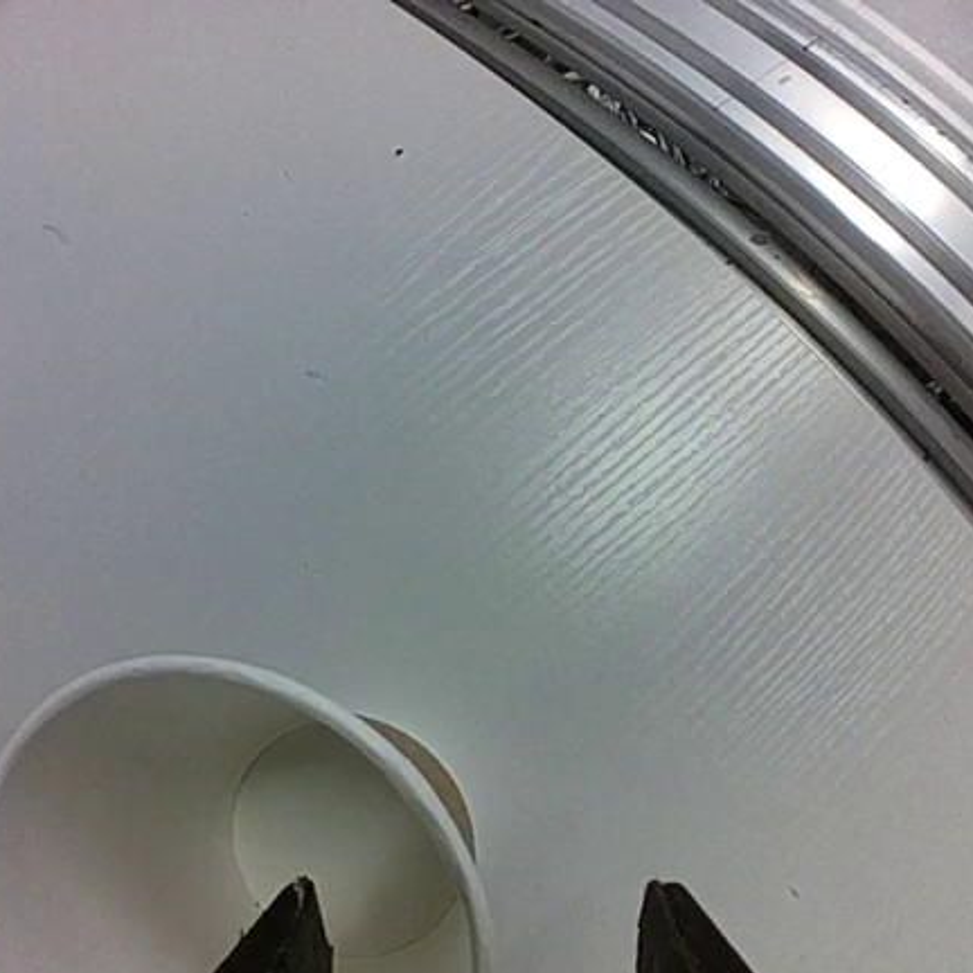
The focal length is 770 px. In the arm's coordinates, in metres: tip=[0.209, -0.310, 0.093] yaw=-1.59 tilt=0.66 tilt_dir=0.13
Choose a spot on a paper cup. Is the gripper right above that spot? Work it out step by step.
Paper cup: at (127, 834)
Spot straight below the gripper: (530, 816)
Offset right in the image ≈ -0.071 m
Offset up in the image ≈ 0.002 m
Image right, in the arm's axes = (cos(yaw), sin(yaw)) = (cos(-1.59), sin(-1.59)) = (-0.019, -1.000)
Image up, in the arm's axes = (-sin(yaw), cos(yaw)) = (1.000, -0.019)
Move = offset right × image right + offset up × image up = -0.071 × (-0.019, -1.000) + 0.002 × (1.000, -0.019) = (0.003, 0.071) m
Target = tip + move = (0.209, -0.310) + (0.003, 0.071) = (0.212, -0.239) m
Length of the move = √(0.003² + 0.071²) = 0.071 m
Lined up (within 0.02 m)? 0.071 ≥ 0.02, so no
